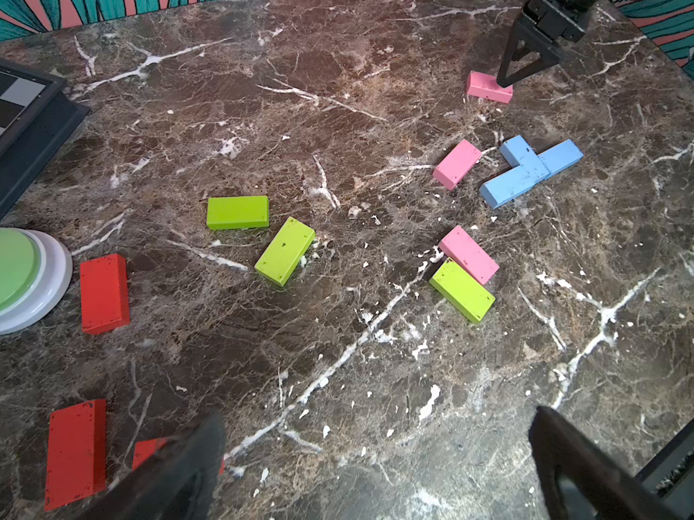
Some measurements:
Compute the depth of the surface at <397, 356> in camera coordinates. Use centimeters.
30.1 cm
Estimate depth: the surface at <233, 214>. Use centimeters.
33.0 cm
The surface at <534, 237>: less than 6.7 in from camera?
no
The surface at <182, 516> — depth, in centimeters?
8.7 cm
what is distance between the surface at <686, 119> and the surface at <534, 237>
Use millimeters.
355 mm
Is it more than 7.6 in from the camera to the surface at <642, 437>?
yes
